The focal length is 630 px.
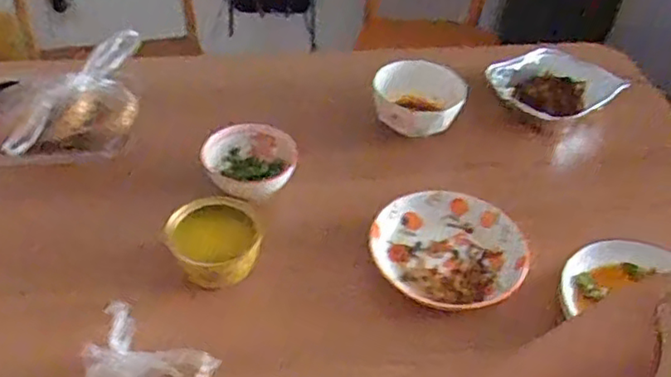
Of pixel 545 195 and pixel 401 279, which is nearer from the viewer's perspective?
pixel 401 279

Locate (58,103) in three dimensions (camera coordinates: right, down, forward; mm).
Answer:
(-331, -101, 770)

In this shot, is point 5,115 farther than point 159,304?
Yes

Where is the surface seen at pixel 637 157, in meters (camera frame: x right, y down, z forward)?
(0.406, -0.042, 0.837)

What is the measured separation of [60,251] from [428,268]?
0.439 metres

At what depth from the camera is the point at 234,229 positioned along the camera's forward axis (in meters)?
0.678

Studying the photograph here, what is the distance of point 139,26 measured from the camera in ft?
5.197

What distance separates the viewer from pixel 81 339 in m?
0.623

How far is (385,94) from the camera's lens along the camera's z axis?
843 mm

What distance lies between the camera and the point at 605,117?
2.773 ft

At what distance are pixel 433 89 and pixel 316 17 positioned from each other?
96.6cm

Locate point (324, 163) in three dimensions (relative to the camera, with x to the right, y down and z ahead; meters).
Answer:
(-0.014, -0.032, 0.828)

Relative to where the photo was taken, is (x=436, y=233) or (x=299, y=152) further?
(x=299, y=152)

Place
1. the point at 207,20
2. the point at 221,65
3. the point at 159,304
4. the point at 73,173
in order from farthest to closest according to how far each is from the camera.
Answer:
the point at 207,20, the point at 221,65, the point at 73,173, the point at 159,304

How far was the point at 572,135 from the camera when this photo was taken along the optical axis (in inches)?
33.56

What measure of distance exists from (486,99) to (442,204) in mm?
191

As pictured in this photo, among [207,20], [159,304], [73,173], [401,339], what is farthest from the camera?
[207,20]

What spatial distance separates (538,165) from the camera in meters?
0.851

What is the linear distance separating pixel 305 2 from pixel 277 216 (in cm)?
104.0

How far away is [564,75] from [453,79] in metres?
0.185

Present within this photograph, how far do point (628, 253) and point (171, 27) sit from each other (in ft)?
4.112

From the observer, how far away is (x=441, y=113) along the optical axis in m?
0.806

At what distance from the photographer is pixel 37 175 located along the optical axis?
768 mm
